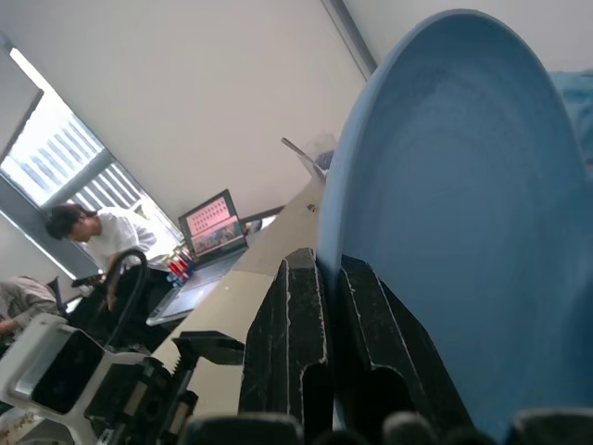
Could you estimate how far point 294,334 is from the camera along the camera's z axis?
0.063m

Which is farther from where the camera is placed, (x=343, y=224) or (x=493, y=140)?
(x=493, y=140)

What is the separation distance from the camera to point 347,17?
2.736 ft

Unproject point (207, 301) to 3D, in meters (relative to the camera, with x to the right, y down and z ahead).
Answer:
(-0.170, 0.160, 0.736)

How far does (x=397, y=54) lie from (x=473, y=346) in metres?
0.115

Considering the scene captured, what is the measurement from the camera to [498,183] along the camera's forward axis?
0.170 meters

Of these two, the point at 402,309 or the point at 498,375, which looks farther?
the point at 498,375

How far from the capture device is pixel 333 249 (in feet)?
0.270

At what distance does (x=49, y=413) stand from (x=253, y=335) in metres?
0.183

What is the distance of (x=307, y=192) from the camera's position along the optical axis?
86.2 cm

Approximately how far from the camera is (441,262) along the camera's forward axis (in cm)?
14.0

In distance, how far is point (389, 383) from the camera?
0.199 feet

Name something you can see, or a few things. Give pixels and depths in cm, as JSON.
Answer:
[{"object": "laptop", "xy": [215, 225], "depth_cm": 121.6}]

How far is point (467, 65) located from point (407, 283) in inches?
3.63

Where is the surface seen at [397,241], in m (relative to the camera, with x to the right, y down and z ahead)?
(0.037, 0.007, 0.127)

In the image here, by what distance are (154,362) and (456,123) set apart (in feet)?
0.722

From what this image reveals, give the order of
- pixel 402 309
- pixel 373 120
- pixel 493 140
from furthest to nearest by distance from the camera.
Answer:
pixel 493 140 → pixel 373 120 → pixel 402 309

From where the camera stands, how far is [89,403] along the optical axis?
201mm
